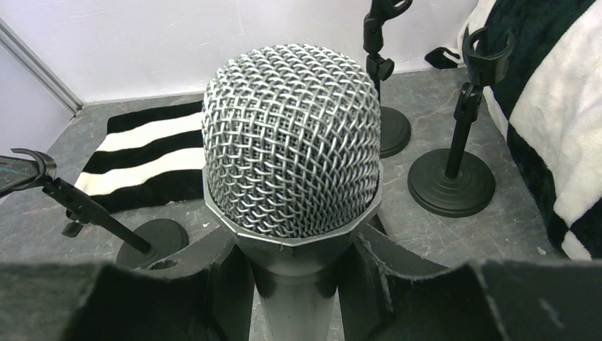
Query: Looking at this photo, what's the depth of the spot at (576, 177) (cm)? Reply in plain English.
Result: The spot at (576, 177) has a depth from the camera of 26.1 cm.
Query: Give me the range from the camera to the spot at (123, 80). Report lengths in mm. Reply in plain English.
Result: From where the picture was taken, the spot at (123, 80) is about 780 mm away.
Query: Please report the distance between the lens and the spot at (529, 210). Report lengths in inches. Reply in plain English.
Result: The spot at (529, 210) lies at roughly 15.2 in from the camera.
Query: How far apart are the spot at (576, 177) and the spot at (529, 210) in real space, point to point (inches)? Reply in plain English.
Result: The spot at (529, 210) lies at a distance from the spot at (576, 177) of about 5.6 in.
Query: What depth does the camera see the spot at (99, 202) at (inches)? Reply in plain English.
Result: The spot at (99, 202) lies at roughly 21.2 in from the camera.
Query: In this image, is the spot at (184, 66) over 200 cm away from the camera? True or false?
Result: false
